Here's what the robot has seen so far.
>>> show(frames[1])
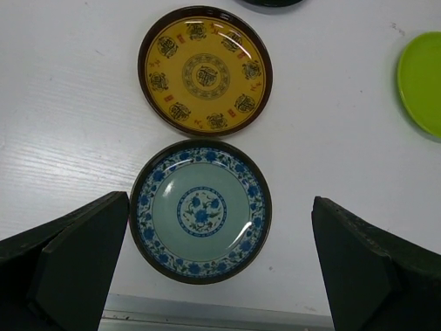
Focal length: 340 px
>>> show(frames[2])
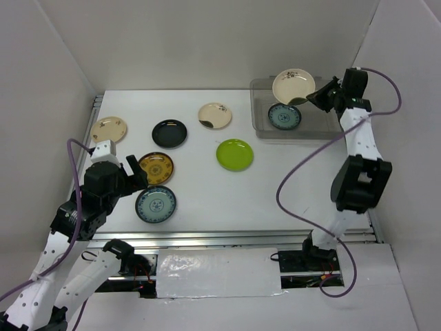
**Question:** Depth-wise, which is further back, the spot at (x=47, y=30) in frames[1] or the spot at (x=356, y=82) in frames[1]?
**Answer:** I'd go with the spot at (x=356, y=82) in frames[1].

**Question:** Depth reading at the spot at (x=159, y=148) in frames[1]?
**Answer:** Somewhere near 37.2 centimetres.

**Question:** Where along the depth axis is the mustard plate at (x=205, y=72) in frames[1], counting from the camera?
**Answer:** 39.0 centimetres.

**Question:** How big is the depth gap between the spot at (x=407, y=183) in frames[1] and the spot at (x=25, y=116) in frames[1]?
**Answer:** That's about 8.4 centimetres.

